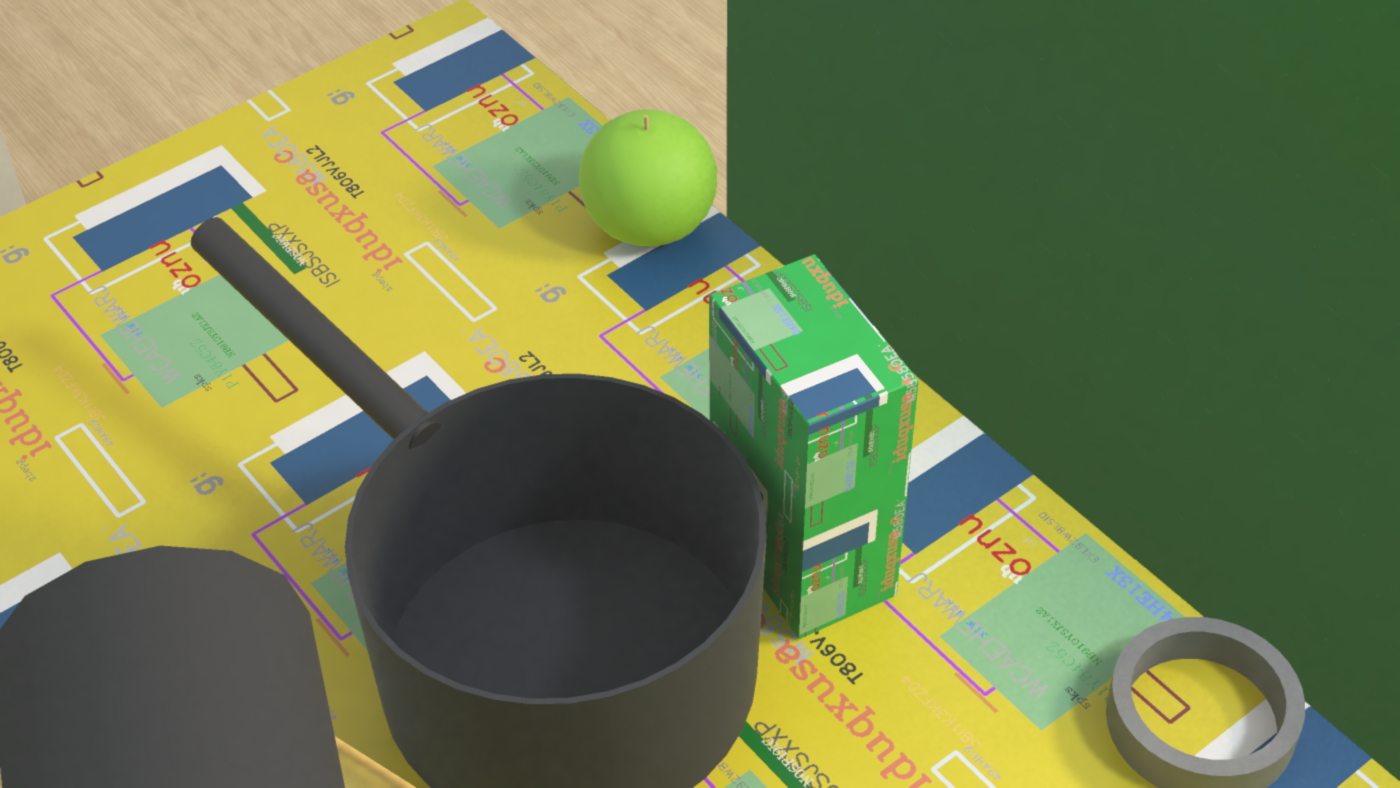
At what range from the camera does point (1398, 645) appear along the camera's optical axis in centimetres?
137.8

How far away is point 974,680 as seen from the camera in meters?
1.073

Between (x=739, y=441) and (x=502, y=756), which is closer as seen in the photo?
(x=502, y=756)

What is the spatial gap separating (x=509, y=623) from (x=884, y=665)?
19.6 cm

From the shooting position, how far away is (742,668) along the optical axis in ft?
3.304

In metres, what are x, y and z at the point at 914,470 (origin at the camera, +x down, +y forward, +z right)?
(0.043, 1.168, 0.120)

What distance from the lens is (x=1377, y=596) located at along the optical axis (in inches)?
53.98

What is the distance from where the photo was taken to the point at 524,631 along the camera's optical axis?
109.1 cm

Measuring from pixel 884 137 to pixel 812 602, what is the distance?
1.942ft

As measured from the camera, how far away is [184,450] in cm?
118.2

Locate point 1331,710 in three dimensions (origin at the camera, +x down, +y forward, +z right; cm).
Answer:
(22.2, 147.2, 44.4)

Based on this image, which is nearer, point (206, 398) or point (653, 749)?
point (653, 749)

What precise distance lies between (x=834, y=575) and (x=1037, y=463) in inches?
23.34

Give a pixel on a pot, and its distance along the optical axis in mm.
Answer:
(541,567), 1119 mm

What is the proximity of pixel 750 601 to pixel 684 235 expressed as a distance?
1.166 ft

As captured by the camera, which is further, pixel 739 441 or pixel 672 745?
pixel 739 441

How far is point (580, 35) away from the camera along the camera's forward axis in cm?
291.4

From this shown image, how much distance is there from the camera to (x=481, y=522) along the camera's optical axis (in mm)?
1121
